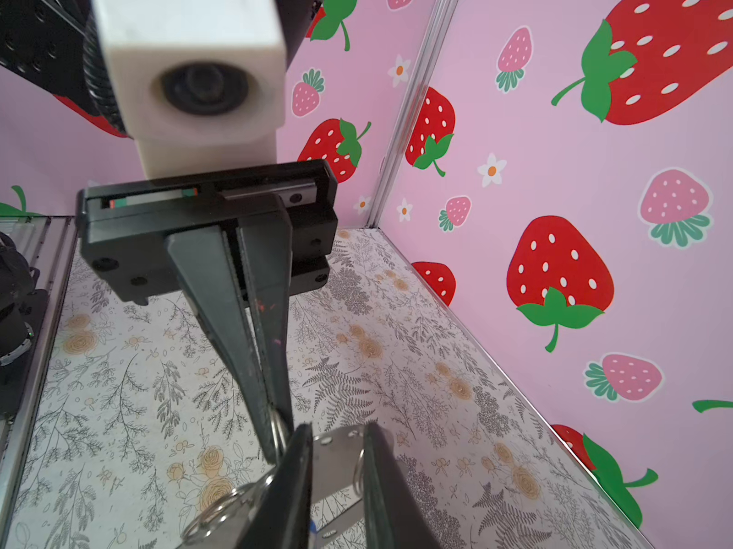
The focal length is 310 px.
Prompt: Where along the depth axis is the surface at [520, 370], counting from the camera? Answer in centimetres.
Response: The surface at [520, 370] sits about 64.6 cm away.

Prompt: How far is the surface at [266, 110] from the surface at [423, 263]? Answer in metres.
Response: approx 0.785 m

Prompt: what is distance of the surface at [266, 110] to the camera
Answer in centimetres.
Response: Around 7.2 cm.

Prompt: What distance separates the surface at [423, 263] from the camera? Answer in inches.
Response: Around 33.0 in.

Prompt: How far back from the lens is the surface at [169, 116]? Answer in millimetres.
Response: 65 mm or so.

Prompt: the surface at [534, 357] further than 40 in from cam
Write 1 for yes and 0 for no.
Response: 0

